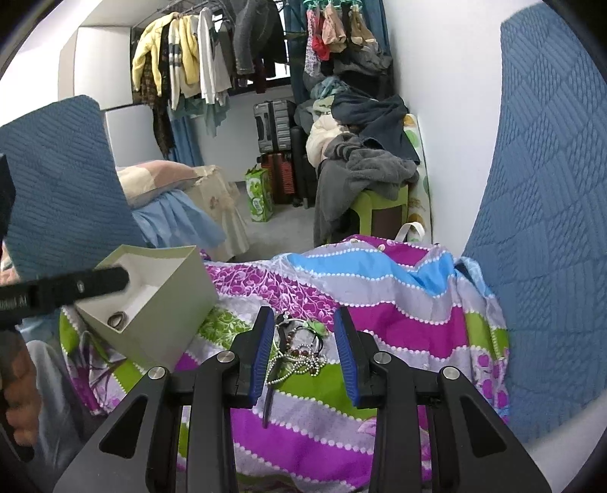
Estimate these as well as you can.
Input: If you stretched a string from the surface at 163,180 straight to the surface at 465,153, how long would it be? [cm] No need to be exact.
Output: 83 centimeters
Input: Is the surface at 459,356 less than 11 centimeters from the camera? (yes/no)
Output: no
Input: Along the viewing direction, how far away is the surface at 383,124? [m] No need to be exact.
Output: 0.87 meters
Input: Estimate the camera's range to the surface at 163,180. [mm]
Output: 587 millimeters
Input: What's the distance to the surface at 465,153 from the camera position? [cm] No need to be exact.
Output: 43 centimeters
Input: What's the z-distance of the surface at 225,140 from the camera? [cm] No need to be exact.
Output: 221 centimeters
